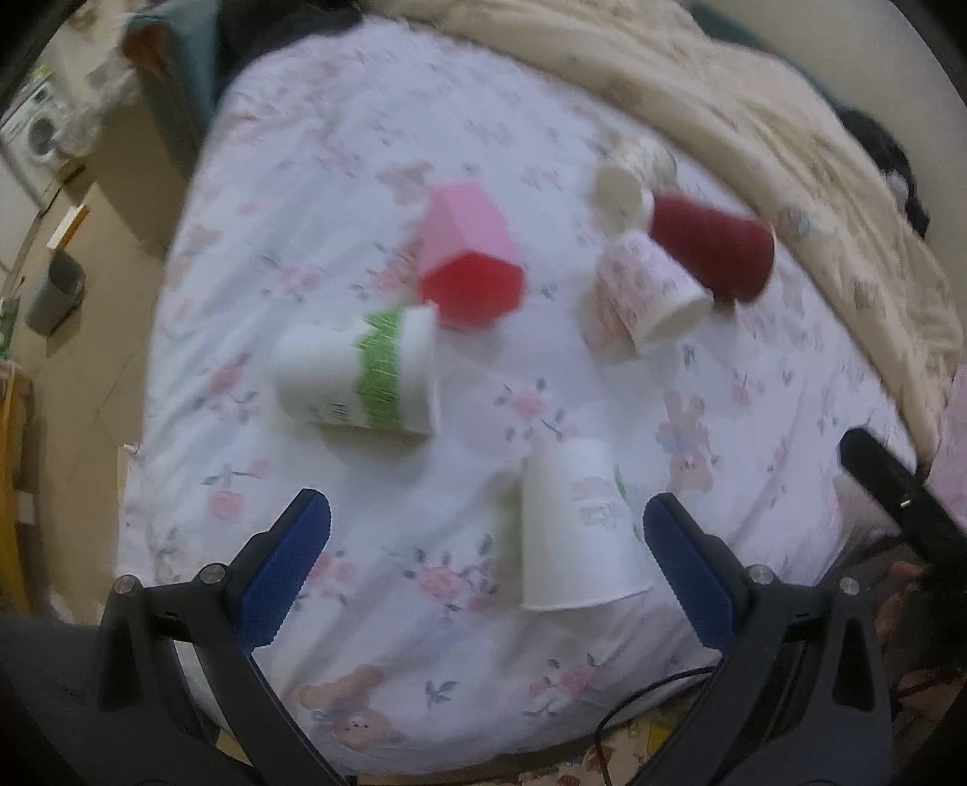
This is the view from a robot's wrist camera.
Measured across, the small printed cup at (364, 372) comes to 5.3 centimeters.
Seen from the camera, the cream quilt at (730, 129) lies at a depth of 32.8 centimeters.
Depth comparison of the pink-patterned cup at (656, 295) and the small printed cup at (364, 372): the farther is the pink-patterned cup.
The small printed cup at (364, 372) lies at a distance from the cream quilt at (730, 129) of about 54.1 centimeters.
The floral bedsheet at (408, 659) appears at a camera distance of 15.9 centimeters.
